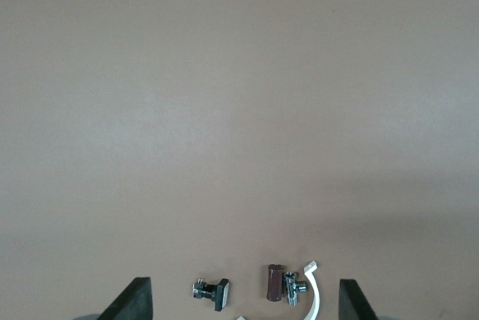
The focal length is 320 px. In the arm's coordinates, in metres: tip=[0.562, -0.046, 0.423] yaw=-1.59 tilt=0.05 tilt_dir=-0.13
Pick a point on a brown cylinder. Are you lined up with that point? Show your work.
Brown cylinder: pixel (274, 292)
Spot straight below the gripper: (259, 200)
Offset right in the picture ≈ 0.024 m
Offset up in the picture ≈ -0.167 m
Picture right, in the arm's axes = (cos(yaw), sin(yaw)) = (cos(-1.59), sin(-1.59)) = (-0.019, -1.000)
Picture up, in the arm's axes = (-sin(yaw), cos(yaw)) = (1.000, -0.019)
Move = offset right × picture right + offset up × picture up = 0.024 × (-0.019, -1.000) + (-0.167) × (1.000, -0.019) = (-0.167, -0.021) m
New position = tip + move = (0.562, -0.046) + (-0.167, -0.021) = (0.395, -0.067) m
Length of the move = √((-0.167)² + (-0.021)²) = 0.168 m
Lined up (within 0.02 m)? 0.168 ≥ 0.02, so no
